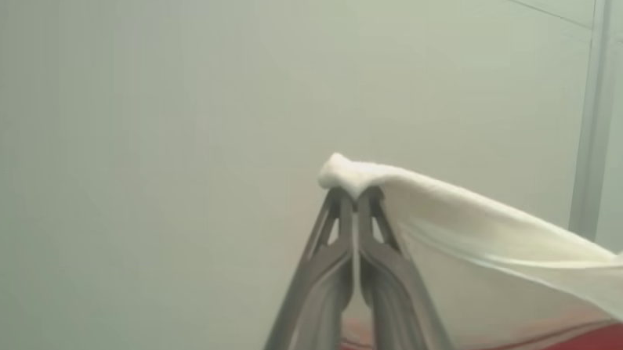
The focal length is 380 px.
Of the pair pixel column 495, row 14 and pixel column 229, row 100, the one farther out is pixel column 495, row 14.
The z-distance from the camera to pixel column 83, row 217 is 50.8 cm.
Pixel column 213, row 275 lies at roughly 54.4 cm from the camera.
From the look of it, pixel column 262, row 20 is 54.4 cm from the camera.
Along the camera's viewing axis, pixel column 433, row 9 is 60.2 cm out.
The camera depth at pixel column 34, row 38 is 48.8 cm.
